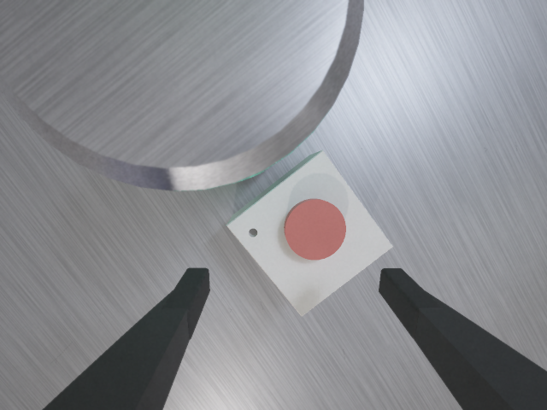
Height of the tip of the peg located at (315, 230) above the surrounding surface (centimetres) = 0.6
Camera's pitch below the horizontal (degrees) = 83
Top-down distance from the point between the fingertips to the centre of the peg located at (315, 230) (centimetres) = 1.9
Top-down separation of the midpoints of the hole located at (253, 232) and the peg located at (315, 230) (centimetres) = 3.1
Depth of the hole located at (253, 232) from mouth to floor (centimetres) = 0.5
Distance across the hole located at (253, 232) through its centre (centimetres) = 0.5
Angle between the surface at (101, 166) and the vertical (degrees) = 45
